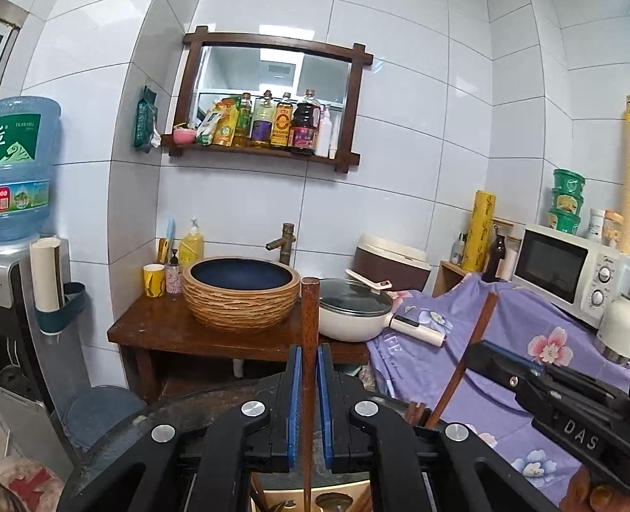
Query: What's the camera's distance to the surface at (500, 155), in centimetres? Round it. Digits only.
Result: 115
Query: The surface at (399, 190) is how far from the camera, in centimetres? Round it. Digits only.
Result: 121
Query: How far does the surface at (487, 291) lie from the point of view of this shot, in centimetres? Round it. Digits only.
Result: 97
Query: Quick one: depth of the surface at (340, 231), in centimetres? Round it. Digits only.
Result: 121
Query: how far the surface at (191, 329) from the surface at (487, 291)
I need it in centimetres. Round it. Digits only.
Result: 104
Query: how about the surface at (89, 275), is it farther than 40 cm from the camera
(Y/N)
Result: Y
